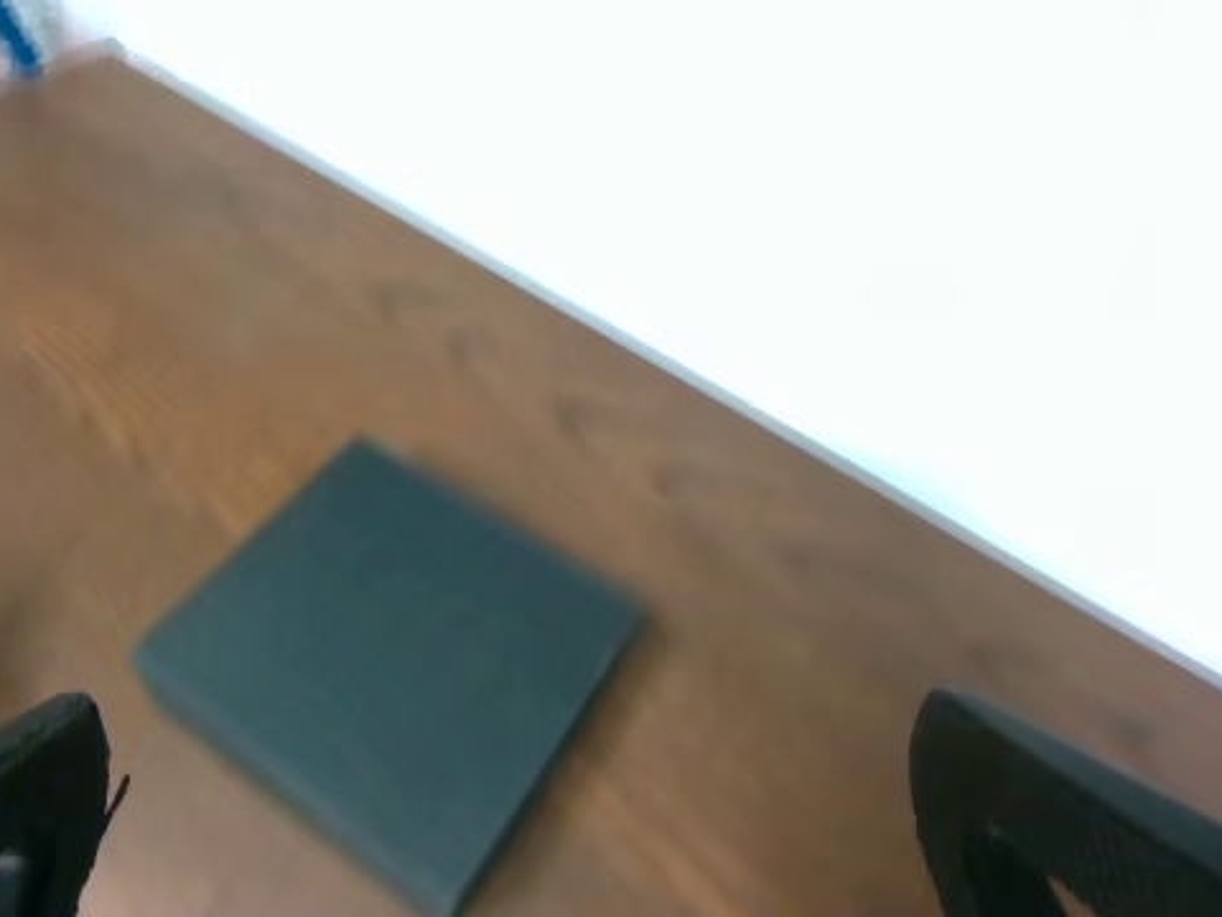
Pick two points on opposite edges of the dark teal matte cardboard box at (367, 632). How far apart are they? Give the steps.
Physical size ≈ 20.0 cm
Edge pixels: (251, 541), (543, 770)
Size in pixels = √((543 − 251)² + (770 − 541)²) = 371 px
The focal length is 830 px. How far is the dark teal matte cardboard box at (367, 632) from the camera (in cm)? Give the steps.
Distance from the camera = focal length × physical size / size in pixels = 830 × 20.0 / 371 = 44.7 cm
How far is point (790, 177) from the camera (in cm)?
57.2
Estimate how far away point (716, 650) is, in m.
0.54
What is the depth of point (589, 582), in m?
0.46
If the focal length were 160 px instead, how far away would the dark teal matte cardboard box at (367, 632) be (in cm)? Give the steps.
Distance from the camera = focal length × physical size / size in pixels = 160 × 20.0 / 371 = 8.6 cm
